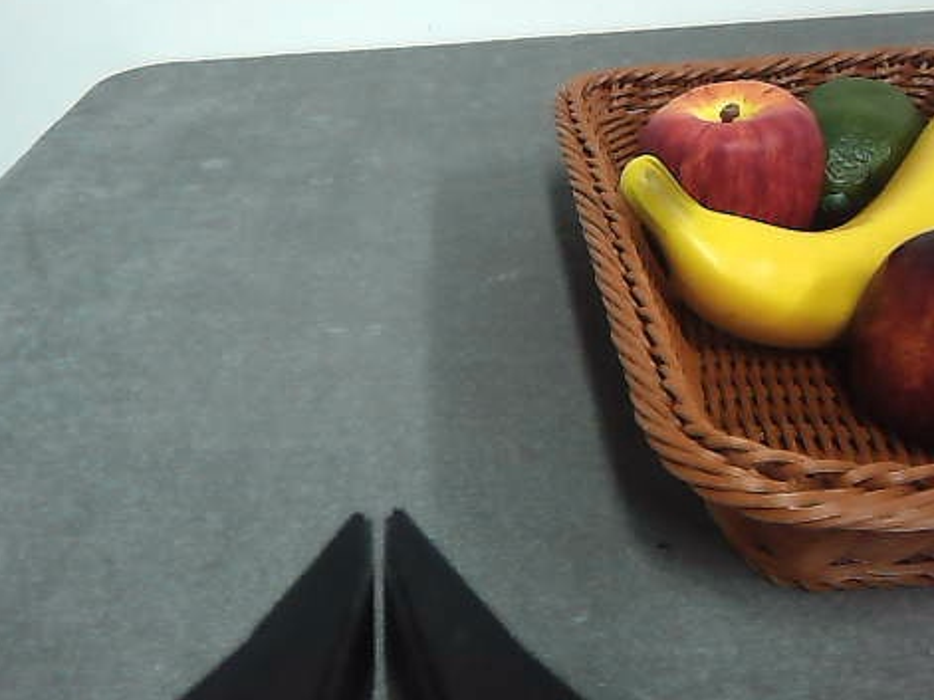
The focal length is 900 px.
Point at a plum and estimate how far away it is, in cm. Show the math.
Pixel: (933, 334)
Edges: (922, 236), (922, 445)
Span in pixels = 445 - 236 = 209 px
True span ≈ 6.2 cm
Distance from the camera = focal length × true span / span in pixels = 900 × 6.2 / 209 = 26.7 cm
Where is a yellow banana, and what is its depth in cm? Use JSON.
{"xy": [812, 252], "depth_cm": 29.6}
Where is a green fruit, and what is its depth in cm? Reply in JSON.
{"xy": [861, 135], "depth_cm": 36.1}
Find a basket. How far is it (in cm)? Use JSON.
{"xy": [760, 482], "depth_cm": 20.3}
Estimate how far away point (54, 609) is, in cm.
26.3
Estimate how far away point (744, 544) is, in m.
0.24
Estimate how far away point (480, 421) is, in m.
0.32
